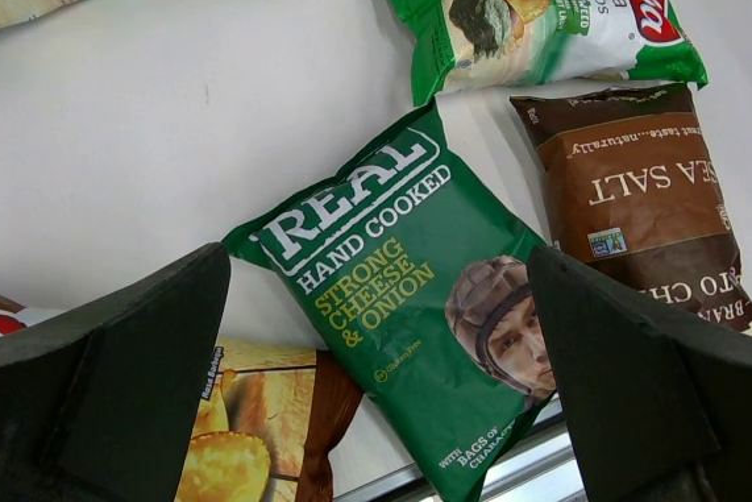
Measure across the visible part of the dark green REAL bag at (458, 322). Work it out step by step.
True span ≈ 20.6 cm
Edge pixels: (332, 177), (536, 413)
Span in the image = √((536 − 332)² + (413 − 177)²) = 312 px
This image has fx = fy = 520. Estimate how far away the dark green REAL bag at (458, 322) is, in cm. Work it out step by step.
Depth = focal length × true span ÷ span in the image = 520 × 20.6 ÷ 312 = 34.3 cm
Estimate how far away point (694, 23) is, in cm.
53.4
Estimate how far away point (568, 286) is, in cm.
12.1
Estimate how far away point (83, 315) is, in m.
0.091
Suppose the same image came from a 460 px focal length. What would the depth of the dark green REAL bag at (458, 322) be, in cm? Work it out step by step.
Depth = focal length × true span ÷ span in the image = 460 × 20.6 ÷ 312 = 30.4 cm
